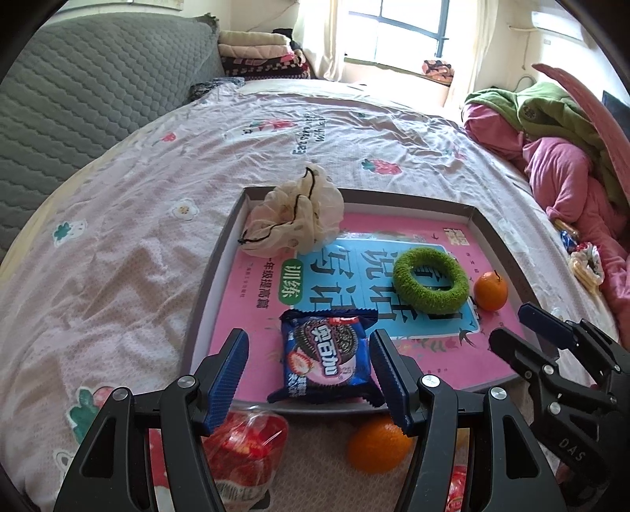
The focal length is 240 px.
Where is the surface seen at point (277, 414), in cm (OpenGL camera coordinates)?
(-1.7, -7.5, -11.0)

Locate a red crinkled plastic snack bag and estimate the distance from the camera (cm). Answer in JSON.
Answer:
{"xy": [244, 445], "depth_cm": 8.7}

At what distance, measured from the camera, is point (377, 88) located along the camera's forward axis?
2084mm

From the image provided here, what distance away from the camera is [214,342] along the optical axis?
6.41 inches

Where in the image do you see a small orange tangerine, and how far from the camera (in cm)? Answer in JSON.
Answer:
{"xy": [490, 292], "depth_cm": 17.8}

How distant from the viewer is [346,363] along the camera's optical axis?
13.4 centimetres

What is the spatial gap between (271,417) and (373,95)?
4.312 feet

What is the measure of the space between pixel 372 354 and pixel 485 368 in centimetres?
13.1

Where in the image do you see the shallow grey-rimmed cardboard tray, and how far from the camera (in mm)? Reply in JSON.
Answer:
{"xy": [215, 272], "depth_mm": 186}

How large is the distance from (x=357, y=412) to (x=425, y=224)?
0.791ft

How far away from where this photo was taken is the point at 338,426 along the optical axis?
131 mm

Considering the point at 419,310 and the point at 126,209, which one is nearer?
the point at 419,310

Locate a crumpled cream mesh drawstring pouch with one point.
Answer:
(295,217)

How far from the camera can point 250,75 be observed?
1288 millimetres

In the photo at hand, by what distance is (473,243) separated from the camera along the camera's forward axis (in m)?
0.258

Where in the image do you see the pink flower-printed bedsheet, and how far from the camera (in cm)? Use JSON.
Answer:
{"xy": [130, 252], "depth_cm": 20.6}

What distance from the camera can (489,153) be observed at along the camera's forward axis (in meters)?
0.597

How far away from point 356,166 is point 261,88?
0.988 metres

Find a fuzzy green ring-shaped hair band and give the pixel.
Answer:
[431,282]

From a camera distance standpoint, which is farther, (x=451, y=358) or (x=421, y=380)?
(x=451, y=358)

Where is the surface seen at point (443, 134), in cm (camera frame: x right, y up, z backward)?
(39.7, 40.5, -56.6)

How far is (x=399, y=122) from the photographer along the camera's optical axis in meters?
0.565

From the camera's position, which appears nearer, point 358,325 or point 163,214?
point 358,325
